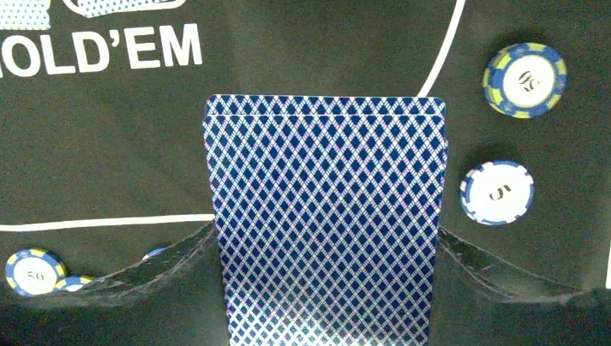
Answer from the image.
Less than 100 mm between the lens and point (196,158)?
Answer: No
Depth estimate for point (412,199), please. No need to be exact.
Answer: 94 mm
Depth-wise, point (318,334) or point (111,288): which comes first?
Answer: Point (111,288)
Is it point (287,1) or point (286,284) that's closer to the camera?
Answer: Point (286,284)
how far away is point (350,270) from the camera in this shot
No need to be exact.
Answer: 86 mm
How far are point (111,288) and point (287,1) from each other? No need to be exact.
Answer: 176 mm
